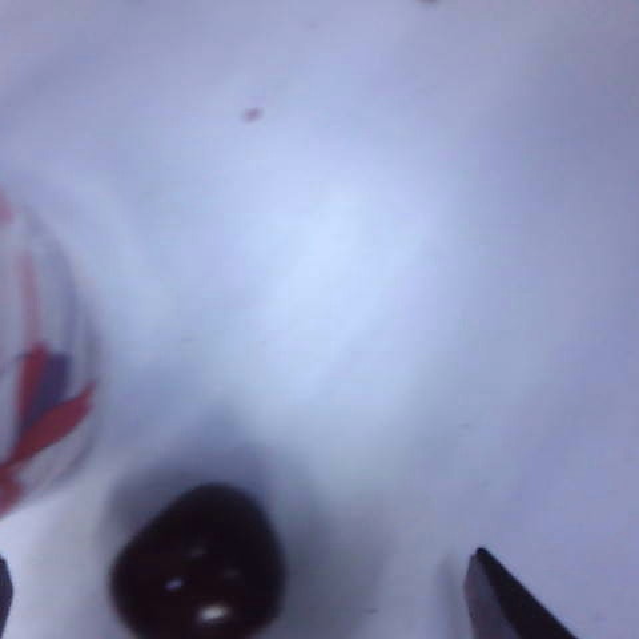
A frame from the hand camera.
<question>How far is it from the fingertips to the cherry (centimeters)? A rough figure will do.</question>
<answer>1 centimetre</answer>
